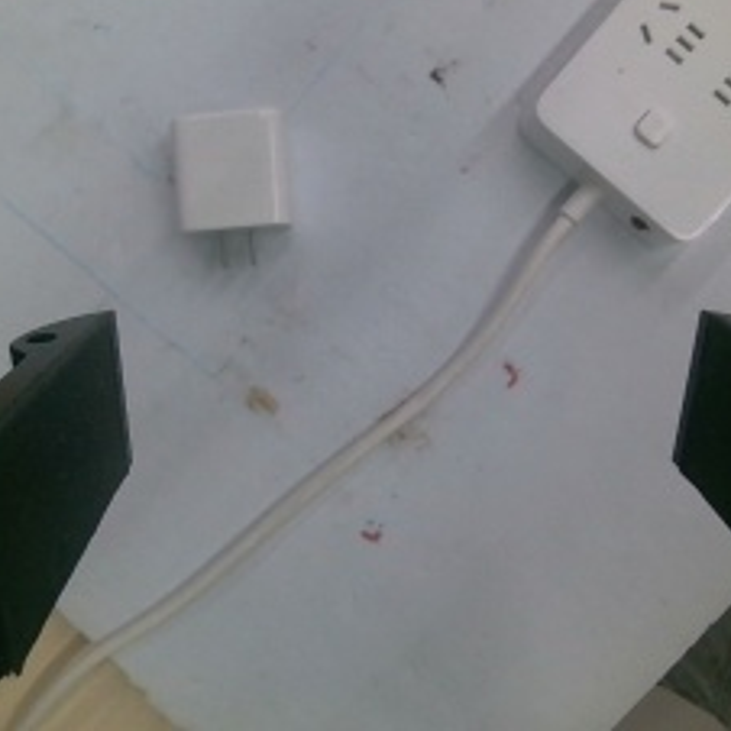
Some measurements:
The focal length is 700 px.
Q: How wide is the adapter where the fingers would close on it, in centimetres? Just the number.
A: 4.6
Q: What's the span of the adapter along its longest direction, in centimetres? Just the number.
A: 6.5
